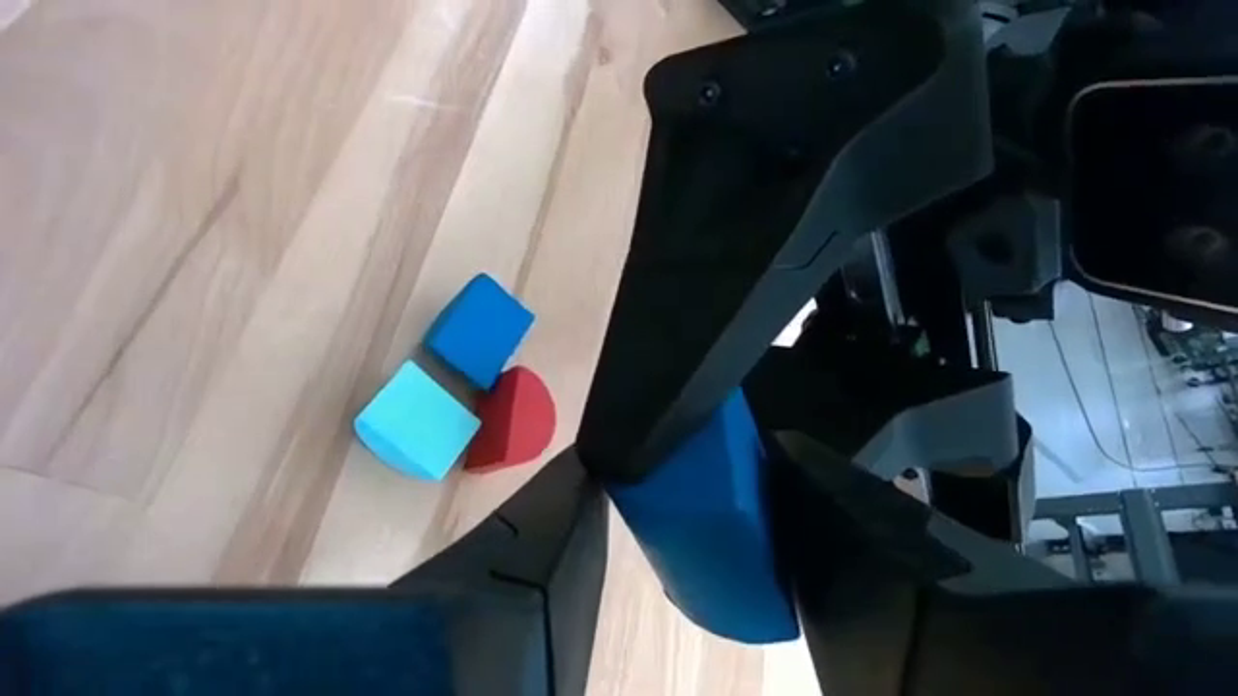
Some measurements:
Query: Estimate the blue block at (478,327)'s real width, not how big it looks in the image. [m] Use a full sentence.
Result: Measured across, the blue block at (478,327) comes to 0.031 metres.
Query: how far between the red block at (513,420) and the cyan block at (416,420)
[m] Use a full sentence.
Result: As the crow flies, the red block at (513,420) to the cyan block at (416,420) is 0.035 metres.
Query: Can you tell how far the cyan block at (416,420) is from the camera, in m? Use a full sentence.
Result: The distance between the camera and the cyan block at (416,420) comes out to 0.222 metres.
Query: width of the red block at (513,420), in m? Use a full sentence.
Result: The true width of the red block at (513,420) is 0.031 metres.
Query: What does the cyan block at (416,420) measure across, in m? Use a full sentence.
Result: To fit around the cyan block at (416,420), the fingers should spread 0.037 metres.
